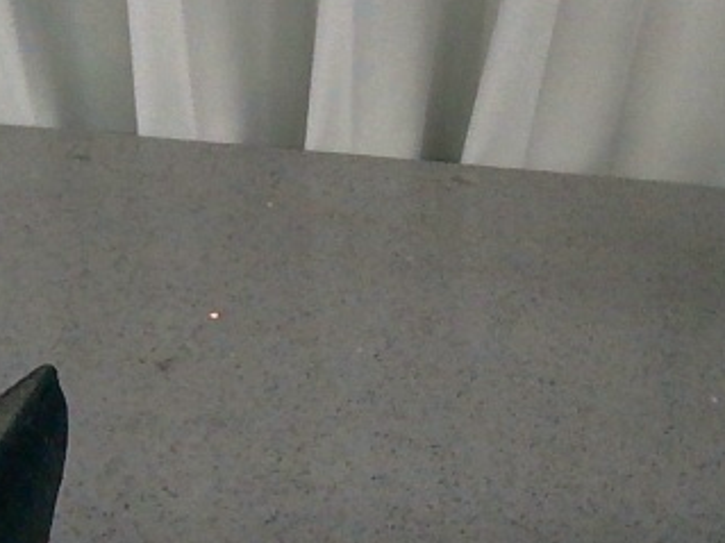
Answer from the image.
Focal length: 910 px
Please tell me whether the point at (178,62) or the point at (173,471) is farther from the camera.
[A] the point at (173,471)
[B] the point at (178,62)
B
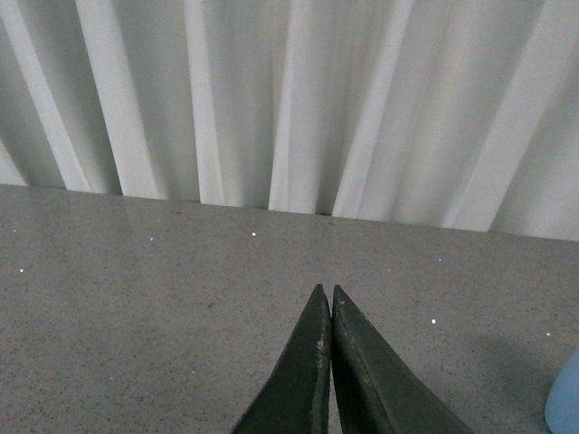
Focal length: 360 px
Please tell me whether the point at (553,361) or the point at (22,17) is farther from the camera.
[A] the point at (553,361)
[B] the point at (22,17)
B
